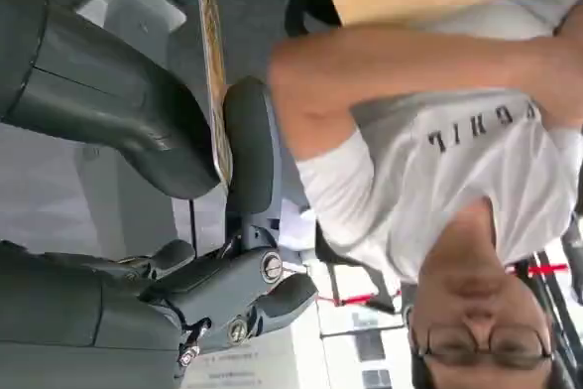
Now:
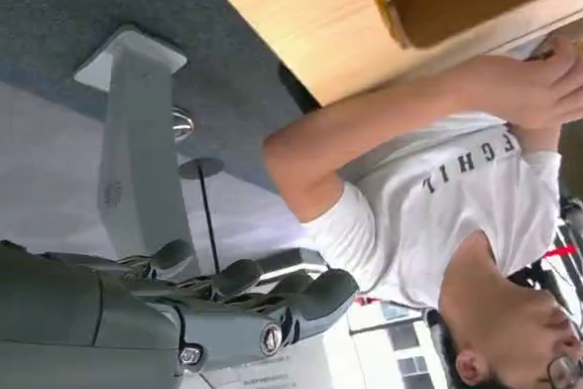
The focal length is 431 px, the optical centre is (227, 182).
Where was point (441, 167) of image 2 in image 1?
[454, 123]
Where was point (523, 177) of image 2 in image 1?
[543, 149]
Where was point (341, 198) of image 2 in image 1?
[347, 141]
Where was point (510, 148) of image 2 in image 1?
[531, 115]
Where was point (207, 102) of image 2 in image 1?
[203, 71]
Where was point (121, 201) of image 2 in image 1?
[100, 152]
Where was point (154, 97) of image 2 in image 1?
[147, 50]
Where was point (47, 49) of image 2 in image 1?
out of view
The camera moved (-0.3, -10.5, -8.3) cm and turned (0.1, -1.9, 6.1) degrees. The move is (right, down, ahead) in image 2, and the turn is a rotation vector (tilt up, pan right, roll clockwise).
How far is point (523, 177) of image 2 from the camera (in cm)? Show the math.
Same point in image 1: (543, 149)
Lens distortion: small
Corrected for the turn = (543, 149) rotated by (-0.1, 1.9, -6.1) degrees = (560, 114)
Disparity in y = 114 − 177 = -63 px
Pixels from centre = 114 − 182 = -68 px
Depth = (focal length × move down − pixels from centre × move ahead) ÷ disparity = (431 × (-10.5) − (-68) × (-8.3)) ÷ (-63) = (-4525.5 − 564.4) ÷ (-63) = -5089.9 ÷ (-63) = 80.8 cm
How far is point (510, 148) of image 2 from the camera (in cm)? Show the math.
Same point in image 1: (531, 115)
Lens distortion: small
Corrected for the turn = (531, 115) rotated by (-0.1, 1.9, -6.1) degrees = (544, 81)
Disparity in y = 81 − 148 = -67 px
Pixels from centre = 81 − 182 = -101 px
Depth = (focal length × move down − pixels from centre × move ahead) ÷ disparity = (431 × (-10.5) − (-101) × (-8.3)) ÷ (-67) = (-4525.5 − 838.3) ÷ (-67) = -5363.8 ÷ (-67) = 80.1 cm
